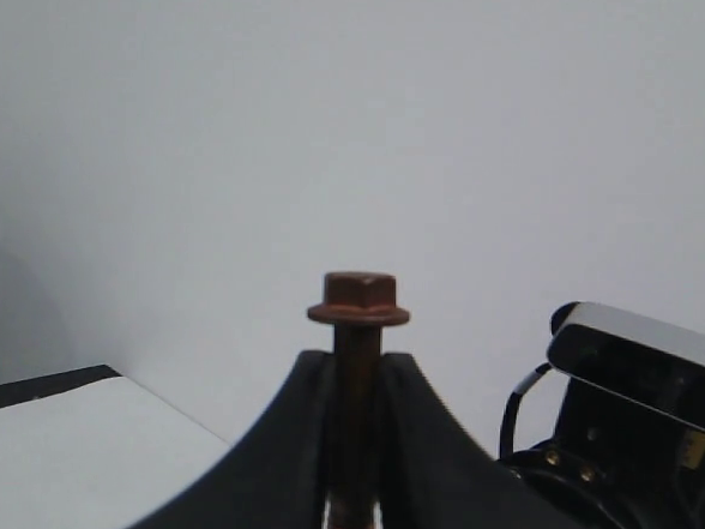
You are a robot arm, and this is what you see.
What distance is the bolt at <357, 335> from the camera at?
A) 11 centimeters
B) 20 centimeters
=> A
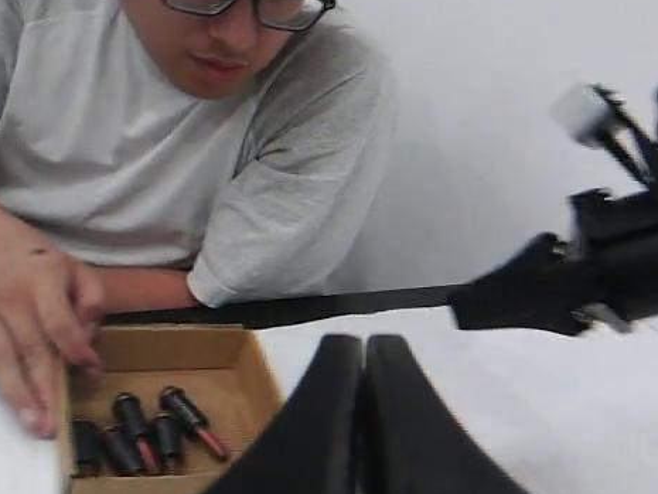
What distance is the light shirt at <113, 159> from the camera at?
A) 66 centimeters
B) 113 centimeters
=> A
